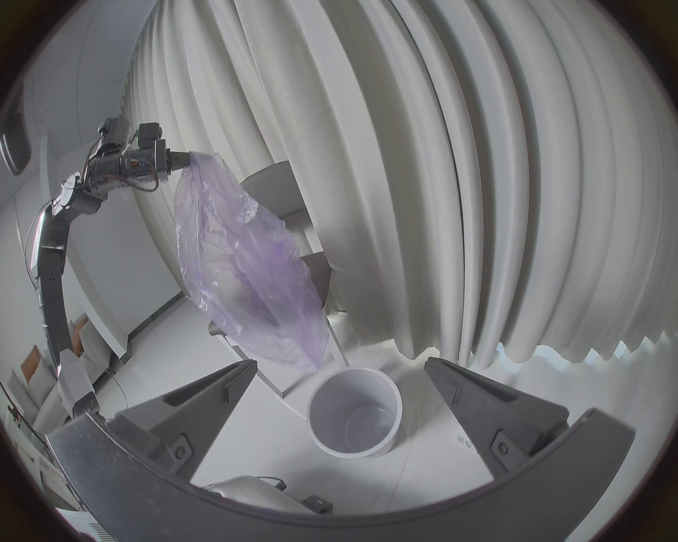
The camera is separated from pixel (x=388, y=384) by 38.2 cm.
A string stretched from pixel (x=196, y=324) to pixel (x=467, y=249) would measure 208.2 cm.
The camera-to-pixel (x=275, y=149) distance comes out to 59.8 cm.
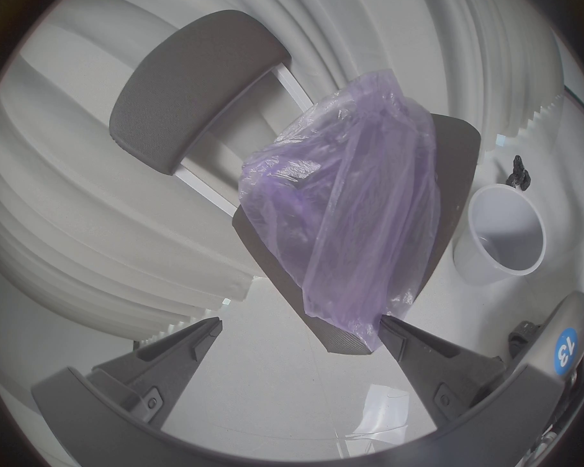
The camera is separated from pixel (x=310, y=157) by 25.9 cm.
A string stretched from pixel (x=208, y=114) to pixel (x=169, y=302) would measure 93.1 cm.
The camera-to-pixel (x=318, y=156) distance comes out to 25.6 cm.
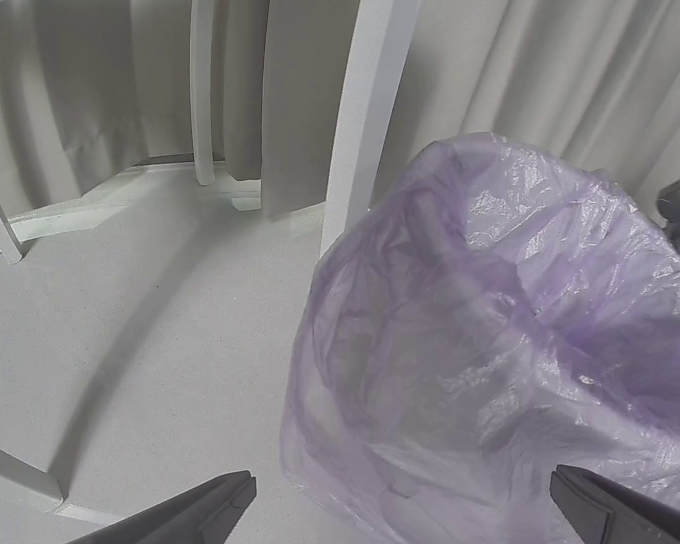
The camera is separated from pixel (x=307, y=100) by 38.1 cm.
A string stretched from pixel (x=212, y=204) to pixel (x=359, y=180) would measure 37.4 cm.
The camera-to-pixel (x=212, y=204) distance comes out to 52.3 cm.
